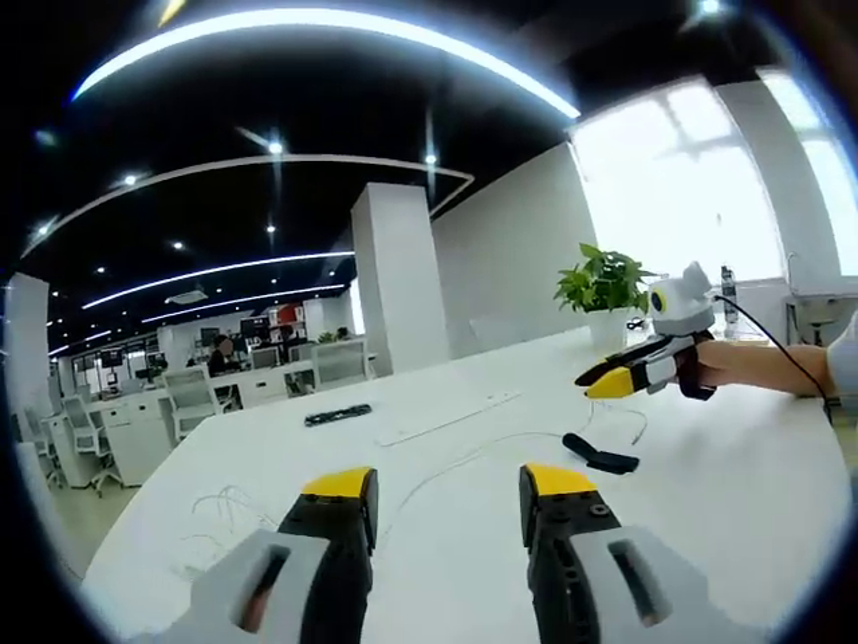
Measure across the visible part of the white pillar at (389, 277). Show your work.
Real size ≈ 84.0 cm
Edge pixels: (359, 282), (437, 270)
Size in pixels = √((437 − 359)² + (282 − 270)²) = 79 px
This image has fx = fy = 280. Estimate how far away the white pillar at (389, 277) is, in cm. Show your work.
Distance = focal length × real size ÷ size in pixels = 280 × 84.0 ÷ 79 = 297.7 cm
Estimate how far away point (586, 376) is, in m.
0.295
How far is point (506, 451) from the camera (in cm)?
32.3
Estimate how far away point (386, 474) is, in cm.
30.9
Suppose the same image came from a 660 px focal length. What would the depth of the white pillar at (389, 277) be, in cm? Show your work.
Distance = focal length × real size ÷ size in pixels = 660 × 84.0 ÷ 79 = 701.8 cm
